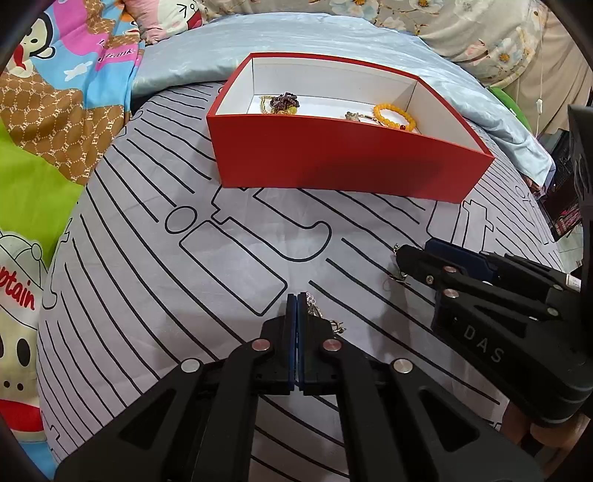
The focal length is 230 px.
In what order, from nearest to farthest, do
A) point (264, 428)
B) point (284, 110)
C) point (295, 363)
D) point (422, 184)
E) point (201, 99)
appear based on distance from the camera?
point (295, 363)
point (264, 428)
point (422, 184)
point (284, 110)
point (201, 99)

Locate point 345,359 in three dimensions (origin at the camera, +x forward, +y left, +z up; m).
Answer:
(0.068, -0.016, -0.040)

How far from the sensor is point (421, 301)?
13.7cm

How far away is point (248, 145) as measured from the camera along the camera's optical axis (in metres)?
0.137

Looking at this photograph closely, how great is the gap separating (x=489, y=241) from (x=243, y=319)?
9.14 inches

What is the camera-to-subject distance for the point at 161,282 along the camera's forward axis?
0.129 meters

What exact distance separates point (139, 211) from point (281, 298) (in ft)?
0.440

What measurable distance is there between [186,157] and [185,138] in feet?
0.113

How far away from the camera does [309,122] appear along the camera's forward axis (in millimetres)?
121

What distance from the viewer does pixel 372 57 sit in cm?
32.5

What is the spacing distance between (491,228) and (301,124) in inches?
8.54

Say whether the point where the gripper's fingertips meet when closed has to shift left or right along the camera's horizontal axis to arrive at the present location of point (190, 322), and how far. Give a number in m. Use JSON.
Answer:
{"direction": "left", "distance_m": 0.063}

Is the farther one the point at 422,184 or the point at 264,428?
the point at 422,184

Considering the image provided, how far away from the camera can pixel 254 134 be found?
129mm

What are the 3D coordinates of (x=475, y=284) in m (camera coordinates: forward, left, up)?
(0.077, -0.080, -0.020)

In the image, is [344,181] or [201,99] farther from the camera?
[201,99]

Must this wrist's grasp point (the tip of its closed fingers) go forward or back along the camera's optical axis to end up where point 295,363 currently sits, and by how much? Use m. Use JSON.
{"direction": "back", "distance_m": 0.058}

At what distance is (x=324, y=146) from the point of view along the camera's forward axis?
0.137 m

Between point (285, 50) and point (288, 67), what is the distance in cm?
13.5

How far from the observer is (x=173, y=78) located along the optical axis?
24.7cm

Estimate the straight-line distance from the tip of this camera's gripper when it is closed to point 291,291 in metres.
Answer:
0.007

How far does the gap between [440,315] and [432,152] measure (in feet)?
0.383

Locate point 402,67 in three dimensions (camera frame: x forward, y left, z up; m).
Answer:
(0.316, -0.210, 0.343)

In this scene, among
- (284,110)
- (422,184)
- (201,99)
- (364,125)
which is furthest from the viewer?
(201,99)

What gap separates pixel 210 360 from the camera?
111mm

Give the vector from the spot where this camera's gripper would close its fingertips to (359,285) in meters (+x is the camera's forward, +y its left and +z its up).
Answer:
(0.010, -0.041, 0.006)
